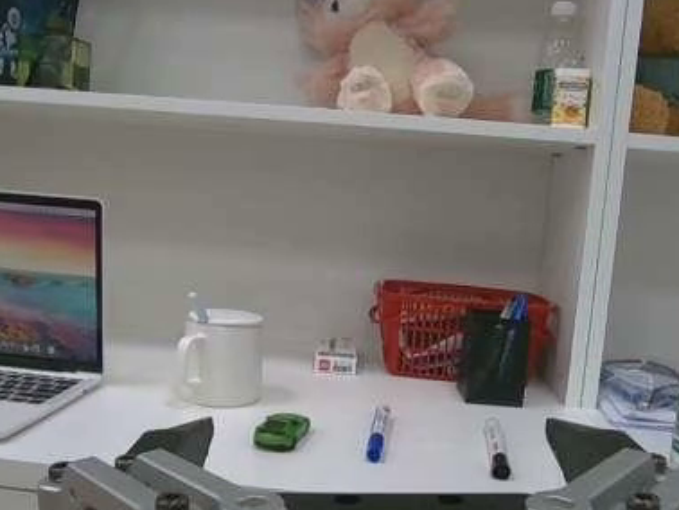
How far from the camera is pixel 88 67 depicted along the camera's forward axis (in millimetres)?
1038

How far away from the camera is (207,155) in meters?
1.12

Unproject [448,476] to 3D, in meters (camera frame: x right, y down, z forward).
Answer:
(0.097, 0.199, 0.624)

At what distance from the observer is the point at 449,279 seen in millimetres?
1115

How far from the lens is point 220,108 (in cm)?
87.6

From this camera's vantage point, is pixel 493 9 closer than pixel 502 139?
No

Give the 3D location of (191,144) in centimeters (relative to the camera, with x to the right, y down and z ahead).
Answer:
(-23.5, -17.5, 112.6)

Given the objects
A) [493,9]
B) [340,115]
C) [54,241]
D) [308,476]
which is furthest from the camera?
[493,9]

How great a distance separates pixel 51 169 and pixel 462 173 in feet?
2.17

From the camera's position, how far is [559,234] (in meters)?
1.00

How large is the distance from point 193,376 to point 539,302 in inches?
21.17

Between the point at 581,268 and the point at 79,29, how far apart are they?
845 millimetres

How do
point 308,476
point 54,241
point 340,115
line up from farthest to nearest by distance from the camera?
point 340,115 > point 54,241 > point 308,476

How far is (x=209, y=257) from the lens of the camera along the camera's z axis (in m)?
1.14

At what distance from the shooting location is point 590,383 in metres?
0.88

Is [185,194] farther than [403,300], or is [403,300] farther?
[185,194]

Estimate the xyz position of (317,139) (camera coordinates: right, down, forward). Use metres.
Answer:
(-0.035, -0.181, 1.106)

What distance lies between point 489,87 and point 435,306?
0.38 m

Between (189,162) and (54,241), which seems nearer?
(54,241)

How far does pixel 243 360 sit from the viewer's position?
0.77 meters

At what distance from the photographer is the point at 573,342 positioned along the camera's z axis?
34.57 inches

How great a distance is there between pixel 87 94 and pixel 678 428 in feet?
2.52

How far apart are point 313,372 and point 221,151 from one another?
1.294 ft
